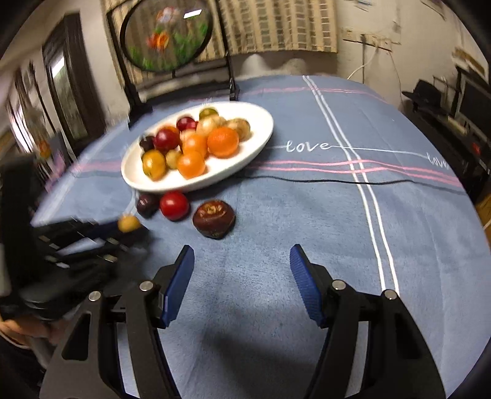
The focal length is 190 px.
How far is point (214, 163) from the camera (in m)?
0.261
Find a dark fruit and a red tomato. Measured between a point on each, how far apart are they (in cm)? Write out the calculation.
Dark fruit: at (214, 218), depth ≈ 17.5 cm
Red tomato: at (174, 205), depth ≈ 19.6 cm
Offset across the image ≈ 4.8 cm
Depth offset = 19.6 - 17.5 = 2.1 cm
Total distance = √(offset across the image² + depth offset²) = √(4.8² + 2.1²) = 5.2 cm
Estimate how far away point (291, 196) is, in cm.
20.0
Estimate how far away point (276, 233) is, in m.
0.176
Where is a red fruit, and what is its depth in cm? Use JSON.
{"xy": [166, 140], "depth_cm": 25.1}
